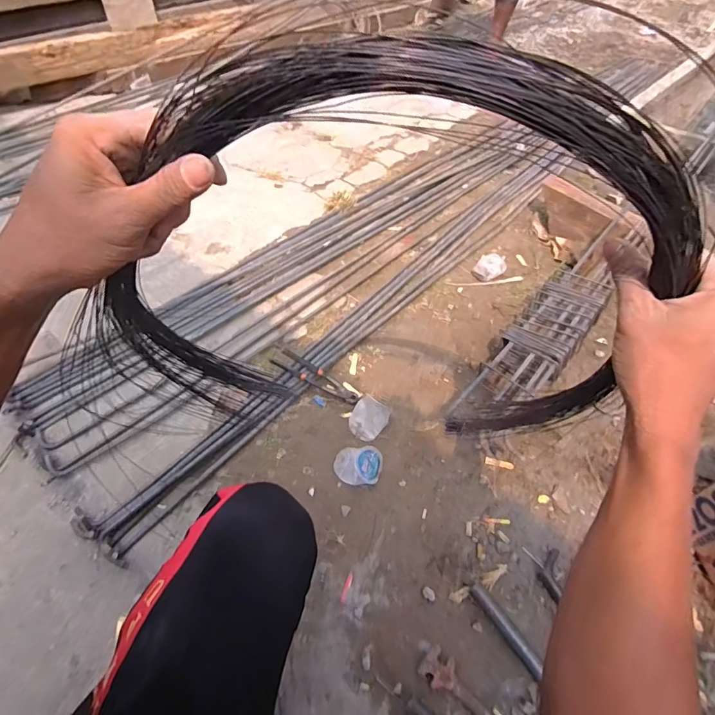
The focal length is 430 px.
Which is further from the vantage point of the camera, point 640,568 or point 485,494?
point 485,494

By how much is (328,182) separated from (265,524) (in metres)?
1.406

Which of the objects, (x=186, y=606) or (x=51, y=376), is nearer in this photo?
(x=186, y=606)

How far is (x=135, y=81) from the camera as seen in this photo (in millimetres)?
1909

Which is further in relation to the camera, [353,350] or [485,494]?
[353,350]

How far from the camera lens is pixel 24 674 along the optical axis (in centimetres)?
67.1

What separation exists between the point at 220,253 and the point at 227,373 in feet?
2.965

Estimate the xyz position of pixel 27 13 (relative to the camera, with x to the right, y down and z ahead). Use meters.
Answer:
(-1.399, -1.462, 1.844)

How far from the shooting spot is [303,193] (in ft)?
5.017

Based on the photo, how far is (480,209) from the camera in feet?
4.901

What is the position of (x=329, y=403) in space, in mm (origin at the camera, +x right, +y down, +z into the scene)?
(-65, 107, 1010)

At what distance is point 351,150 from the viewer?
1746 mm

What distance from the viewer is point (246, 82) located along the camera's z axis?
2039 millimetres

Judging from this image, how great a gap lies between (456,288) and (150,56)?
72.25 inches

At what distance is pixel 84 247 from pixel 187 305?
95.0cm

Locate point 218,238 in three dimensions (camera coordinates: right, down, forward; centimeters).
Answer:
(-43.0, -36.7, 134.3)

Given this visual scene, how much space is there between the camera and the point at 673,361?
284mm

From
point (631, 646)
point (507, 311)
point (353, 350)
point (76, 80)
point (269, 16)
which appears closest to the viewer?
point (631, 646)

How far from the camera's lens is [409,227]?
4.605 ft

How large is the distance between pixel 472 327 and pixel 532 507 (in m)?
0.489

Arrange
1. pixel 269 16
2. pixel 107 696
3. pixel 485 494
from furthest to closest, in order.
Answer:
1. pixel 269 16
2. pixel 485 494
3. pixel 107 696

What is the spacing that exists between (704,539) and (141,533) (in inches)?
41.05

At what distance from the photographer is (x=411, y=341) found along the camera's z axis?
1143mm
